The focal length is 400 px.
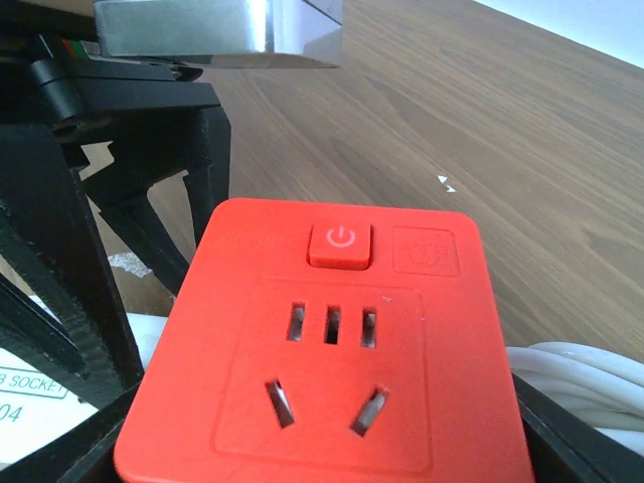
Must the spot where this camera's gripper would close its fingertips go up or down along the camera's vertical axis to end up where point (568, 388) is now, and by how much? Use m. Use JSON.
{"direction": "down", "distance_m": 0.019}

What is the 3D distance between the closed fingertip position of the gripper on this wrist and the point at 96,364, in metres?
0.059

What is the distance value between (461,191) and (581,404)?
0.125 metres

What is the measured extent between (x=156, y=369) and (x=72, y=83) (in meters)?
0.074

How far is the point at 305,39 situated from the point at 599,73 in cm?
36.5

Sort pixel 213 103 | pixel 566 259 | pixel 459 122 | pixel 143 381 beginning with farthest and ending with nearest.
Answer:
pixel 459 122 → pixel 566 259 → pixel 213 103 → pixel 143 381

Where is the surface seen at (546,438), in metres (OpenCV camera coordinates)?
(0.032, 0.028, 0.055)

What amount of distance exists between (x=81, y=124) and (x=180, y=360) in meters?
0.072

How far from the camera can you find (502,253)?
0.199 meters

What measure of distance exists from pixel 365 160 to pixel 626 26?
0.316 meters

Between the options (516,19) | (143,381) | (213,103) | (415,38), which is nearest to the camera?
(143,381)

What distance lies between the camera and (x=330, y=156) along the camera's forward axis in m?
0.245

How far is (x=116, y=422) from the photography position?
2.45 inches

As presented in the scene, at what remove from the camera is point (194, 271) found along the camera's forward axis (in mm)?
76

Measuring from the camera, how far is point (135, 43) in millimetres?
74

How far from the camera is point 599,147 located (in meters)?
0.261

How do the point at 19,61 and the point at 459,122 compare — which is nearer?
the point at 19,61

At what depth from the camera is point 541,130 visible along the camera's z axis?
10.72 inches

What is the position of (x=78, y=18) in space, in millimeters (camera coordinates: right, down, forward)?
(-63, -58, 100)

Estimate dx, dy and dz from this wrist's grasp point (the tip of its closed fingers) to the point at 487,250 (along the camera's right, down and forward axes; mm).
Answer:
(83, -29, 104)

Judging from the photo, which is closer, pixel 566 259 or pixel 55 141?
pixel 55 141

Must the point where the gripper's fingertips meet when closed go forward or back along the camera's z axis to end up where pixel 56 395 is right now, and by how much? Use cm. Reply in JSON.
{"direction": "forward", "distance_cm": 2.1}

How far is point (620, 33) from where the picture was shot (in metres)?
0.366

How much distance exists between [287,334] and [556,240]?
190mm

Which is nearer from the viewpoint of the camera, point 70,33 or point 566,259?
point 70,33

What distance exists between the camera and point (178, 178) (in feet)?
0.746

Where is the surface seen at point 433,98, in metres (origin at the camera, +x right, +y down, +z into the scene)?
(0.082, -0.109, 0.295)
